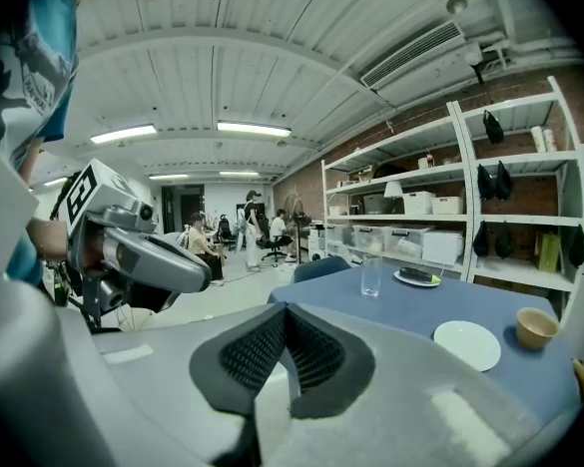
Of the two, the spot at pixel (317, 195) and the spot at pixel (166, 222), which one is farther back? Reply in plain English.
The spot at pixel (166, 222) is the farther one.
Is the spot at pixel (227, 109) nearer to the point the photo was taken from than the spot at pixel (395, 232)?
Nope.
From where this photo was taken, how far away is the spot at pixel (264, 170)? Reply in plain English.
That's 15.8 feet.
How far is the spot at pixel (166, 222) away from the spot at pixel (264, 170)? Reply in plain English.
It's about 13.3 feet.
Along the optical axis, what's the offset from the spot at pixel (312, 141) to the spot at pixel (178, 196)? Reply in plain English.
Around 4.4 feet, I think.
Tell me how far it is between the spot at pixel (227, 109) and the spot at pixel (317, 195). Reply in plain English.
About 8.8 feet, straight-line.
